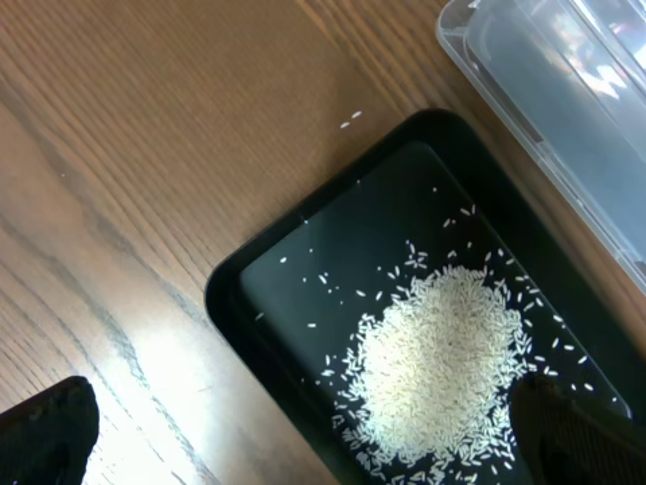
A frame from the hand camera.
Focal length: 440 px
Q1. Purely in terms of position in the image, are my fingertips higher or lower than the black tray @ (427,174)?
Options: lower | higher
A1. lower

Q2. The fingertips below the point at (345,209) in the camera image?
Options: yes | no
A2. yes

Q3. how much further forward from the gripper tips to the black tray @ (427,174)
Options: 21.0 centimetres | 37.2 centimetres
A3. 21.0 centimetres

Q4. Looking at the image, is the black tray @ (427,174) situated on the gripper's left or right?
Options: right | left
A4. right

